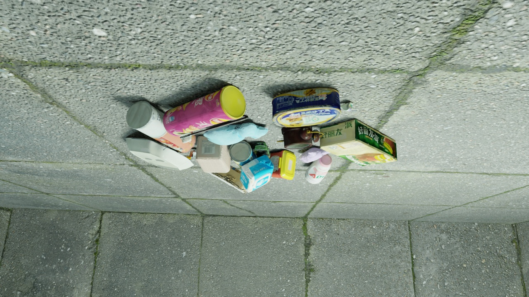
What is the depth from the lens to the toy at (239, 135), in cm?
102.4
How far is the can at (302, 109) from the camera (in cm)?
81.5
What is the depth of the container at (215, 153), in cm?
114.8
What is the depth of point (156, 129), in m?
0.935
